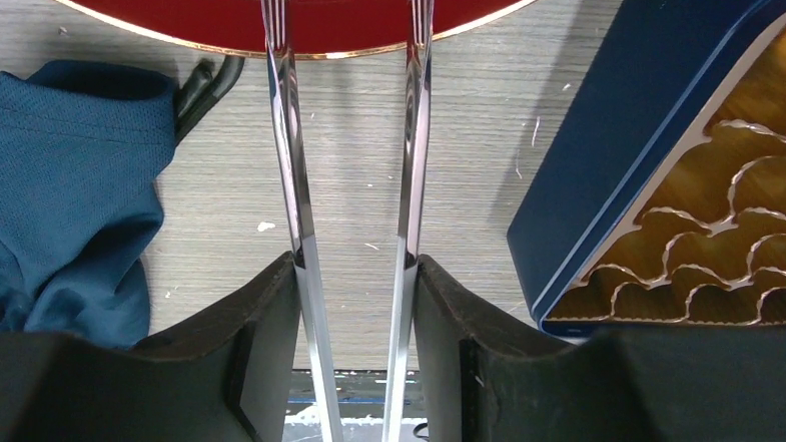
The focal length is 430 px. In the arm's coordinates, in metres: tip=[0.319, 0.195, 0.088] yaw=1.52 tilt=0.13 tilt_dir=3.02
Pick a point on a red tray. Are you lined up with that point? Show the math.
Red tray: pixel (181, 1)
Spot straight below the gripper: (354, 133)
Offset right in the image ≈ -0.059 m
Offset up in the image ≈ 0.065 m
Image right, in the arm's axes = (cos(yaw), sin(yaw)) = (cos(1.52), sin(1.52)) = (0.051, 0.999)
Image up, in the arm's axes = (-sin(yaw), cos(yaw)) = (-0.999, 0.051)
Move = offset right · image right + offset up · image up = -0.059 · (0.051, 0.999) + 0.065 · (-0.999, 0.051) = (-0.068, -0.056) m
New position = tip + move = (0.319, 0.195) + (-0.068, -0.056) = (0.251, 0.139) m
Length of the move = √((-0.068)² + (-0.056)²) = 0.088 m
Lined up (within 0.02 m)? 0.088 ≥ 0.02, so no
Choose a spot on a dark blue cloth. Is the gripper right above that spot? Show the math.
Dark blue cloth: pixel (57, 158)
Spot straight below the gripper: (354, 133)
Offset right in the image ≈ -0.123 m
Offset up in the image ≈ 0.008 m, after correcting for the viewing angle (in raw pixels, the point is below the landing spot)
Image right, in the arm's axes = (cos(yaw), sin(yaw)) = (cos(1.52), sin(1.52)) = (0.051, 0.999)
Image up, in the arm's axes = (-sin(yaw), cos(yaw)) = (-0.999, 0.051)
Move = offset right · image right + offset up · image up = -0.123 · (0.051, 0.999) + 0.008 · (-0.999, 0.051) = (-0.014, -0.122) m
New position = tip + move = (0.319, 0.195) + (-0.014, -0.122) = (0.305, 0.073) m
Length of the move = √((-0.014)² + (-0.122)²) = 0.123 m
Lined up (within 0.02 m)? 0.123 ≥ 0.02, so no
